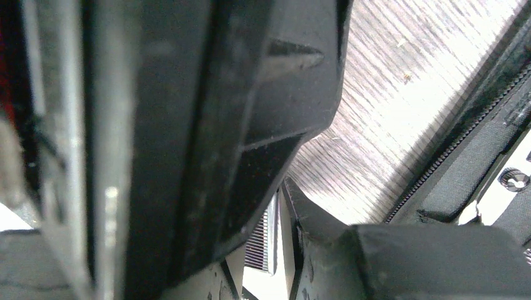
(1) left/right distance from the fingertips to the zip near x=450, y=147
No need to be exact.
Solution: right 0.08 m
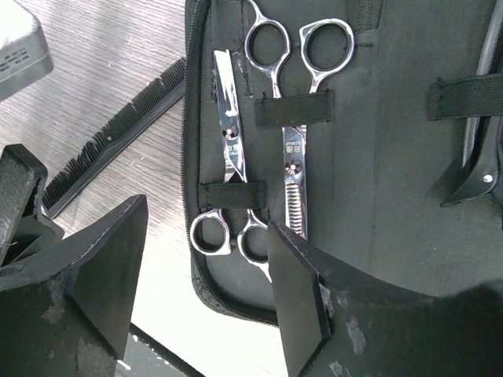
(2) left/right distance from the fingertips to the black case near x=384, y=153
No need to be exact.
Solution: right 0.09 m
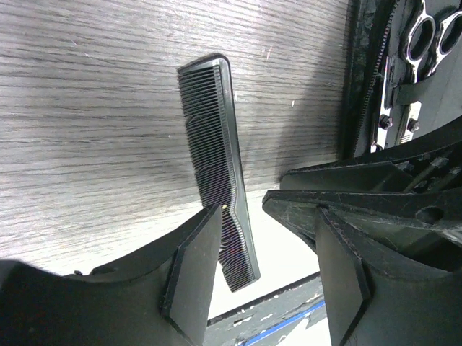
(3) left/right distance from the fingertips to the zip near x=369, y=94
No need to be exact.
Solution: right 0.05 m
